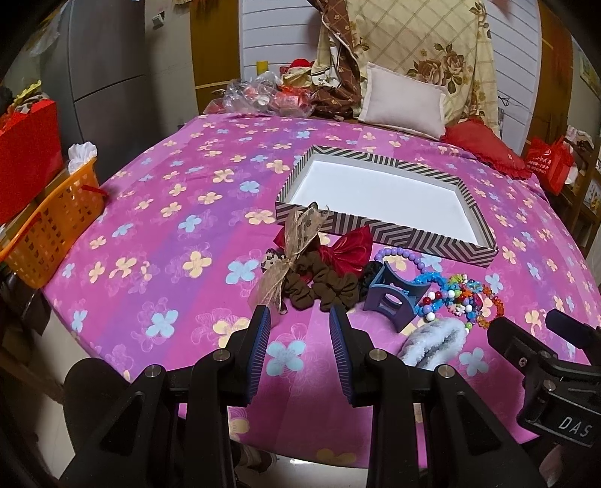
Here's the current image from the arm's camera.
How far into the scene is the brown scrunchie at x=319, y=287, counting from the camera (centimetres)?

22.9 centimetres

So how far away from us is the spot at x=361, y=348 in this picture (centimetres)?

8.3 centimetres

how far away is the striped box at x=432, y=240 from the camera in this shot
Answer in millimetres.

263 millimetres

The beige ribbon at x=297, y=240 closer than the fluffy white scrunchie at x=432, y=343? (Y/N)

N

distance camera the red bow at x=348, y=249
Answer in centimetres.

25.0 centimetres

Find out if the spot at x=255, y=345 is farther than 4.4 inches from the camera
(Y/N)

N

